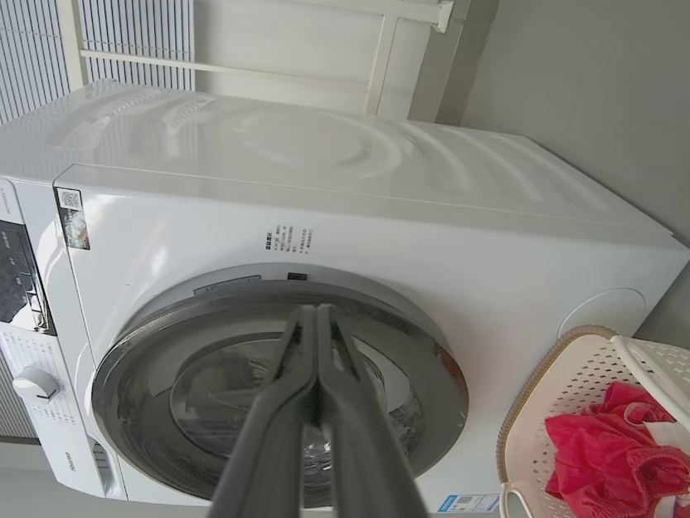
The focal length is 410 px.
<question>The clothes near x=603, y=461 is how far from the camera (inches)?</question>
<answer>18.2</answer>
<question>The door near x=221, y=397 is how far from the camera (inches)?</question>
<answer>21.6</answer>
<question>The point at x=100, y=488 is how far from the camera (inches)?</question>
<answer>24.9</answer>
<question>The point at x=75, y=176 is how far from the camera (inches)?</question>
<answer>14.8</answer>
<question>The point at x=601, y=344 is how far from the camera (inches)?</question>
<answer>18.8</answer>
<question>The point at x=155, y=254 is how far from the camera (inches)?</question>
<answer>15.8</answer>
